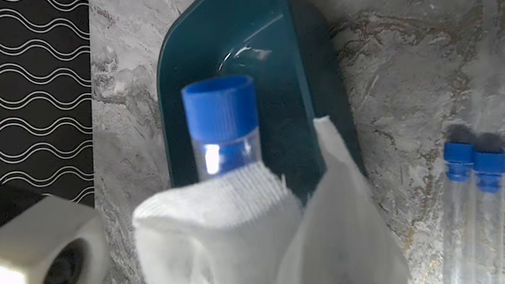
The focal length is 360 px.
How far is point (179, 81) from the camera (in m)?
0.337
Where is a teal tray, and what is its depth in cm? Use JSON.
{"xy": [249, 29], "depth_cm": 32.2}
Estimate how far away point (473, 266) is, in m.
0.210
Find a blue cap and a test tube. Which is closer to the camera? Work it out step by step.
Blue cap: at (220, 101), depth ~ 10.0 cm
Test tube: at (457, 196), depth ~ 21.5 cm
Depths: 10.0 < 21.5
Answer: blue cap
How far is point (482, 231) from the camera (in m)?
0.206
